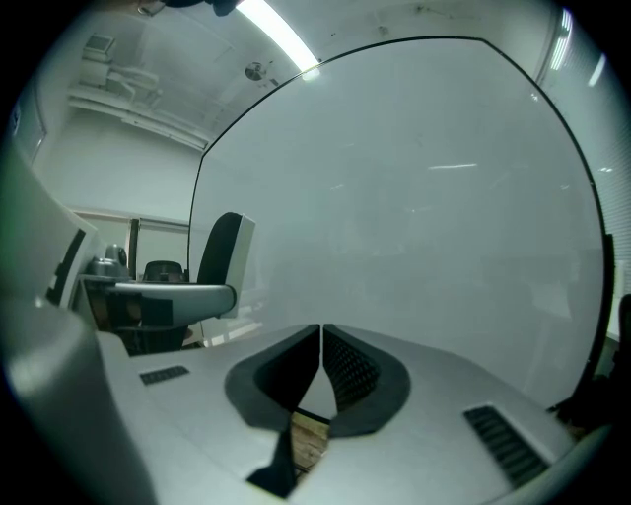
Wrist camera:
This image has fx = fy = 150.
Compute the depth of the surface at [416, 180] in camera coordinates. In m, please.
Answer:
Roughly 0.16 m from the viewpoint.
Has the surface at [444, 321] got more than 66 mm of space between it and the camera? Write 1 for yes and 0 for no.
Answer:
1
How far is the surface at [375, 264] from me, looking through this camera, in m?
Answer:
The depth is 0.18 m.
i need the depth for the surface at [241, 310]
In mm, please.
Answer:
Depth: 305 mm.
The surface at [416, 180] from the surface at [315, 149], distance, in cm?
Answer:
It comes to 18 cm.
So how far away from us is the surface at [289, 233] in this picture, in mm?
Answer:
The surface at [289, 233] sits about 247 mm away.
